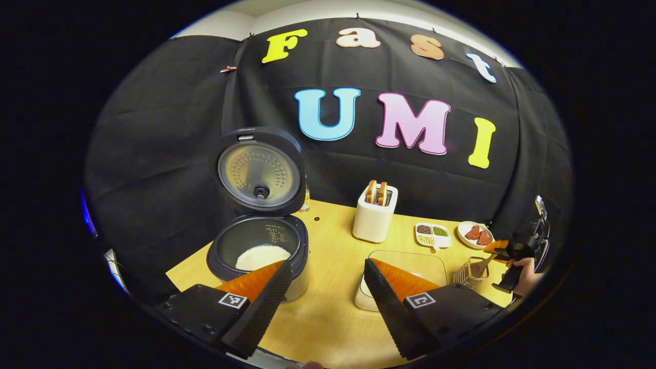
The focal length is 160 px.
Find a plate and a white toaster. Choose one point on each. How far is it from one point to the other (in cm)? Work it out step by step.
Plate: at (461, 232), depth ~ 50.1 cm
White toaster: at (375, 215), depth ~ 49.6 cm
Offset in the image plane ~ 43.3 cm
Depth offset = 50.1 - 49.6 = 0.5 cm
Distance = sqrt(offset in the image plane**2 + depth offset**2) = sqrt(43.3**2 + 0.5**2) = 43.3 cm
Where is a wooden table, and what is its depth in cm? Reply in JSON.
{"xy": [328, 307], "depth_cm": 30.3}
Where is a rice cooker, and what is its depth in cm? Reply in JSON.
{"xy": [256, 241], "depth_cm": 43.3}
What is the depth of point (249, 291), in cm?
7.9
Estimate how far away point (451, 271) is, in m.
0.342
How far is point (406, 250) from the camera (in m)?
0.489
